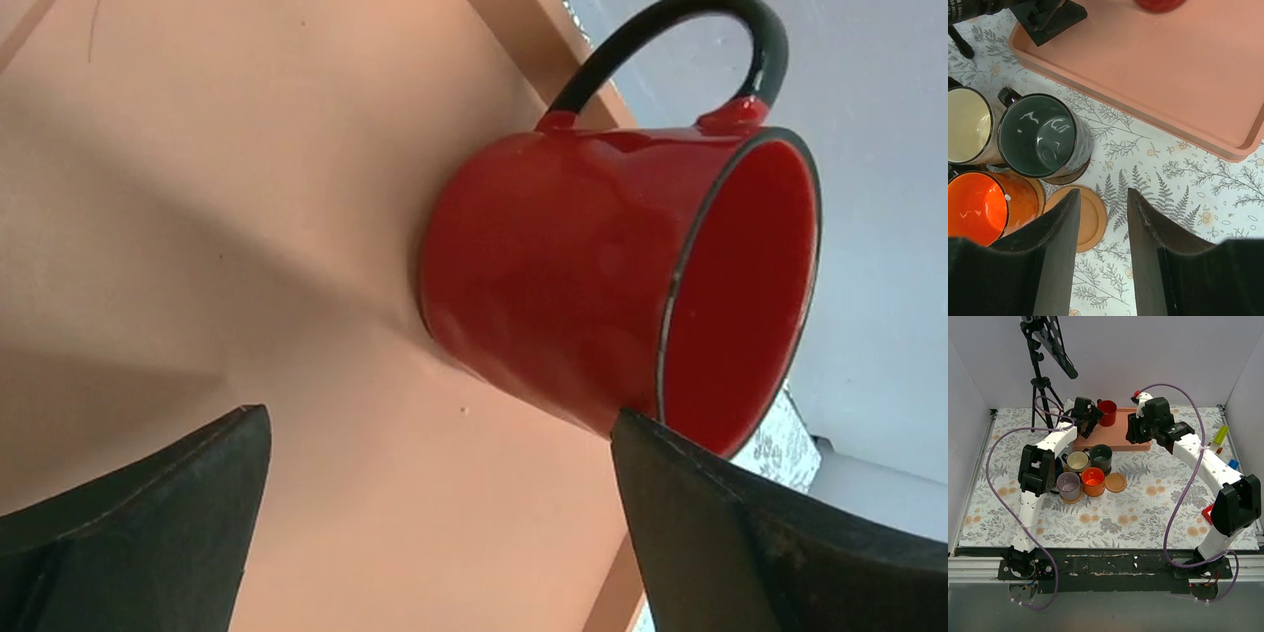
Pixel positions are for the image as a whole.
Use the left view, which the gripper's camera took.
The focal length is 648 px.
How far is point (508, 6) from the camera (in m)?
0.18
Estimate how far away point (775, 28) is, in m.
0.16
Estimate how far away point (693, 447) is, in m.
0.12
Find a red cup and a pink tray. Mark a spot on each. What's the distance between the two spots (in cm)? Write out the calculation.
Red cup: pixel (590, 300), depth ~ 15.0 cm
Pink tray: pixel (181, 193), depth ~ 14.9 cm
Offset in the image plane ~ 9.8 cm
Depth offset = 15.0 - 14.9 = 0.1 cm
Straight-line distance = sqrt(offset in the image plane**2 + depth offset**2) = sqrt(9.8**2 + 0.1**2) = 9.8 cm
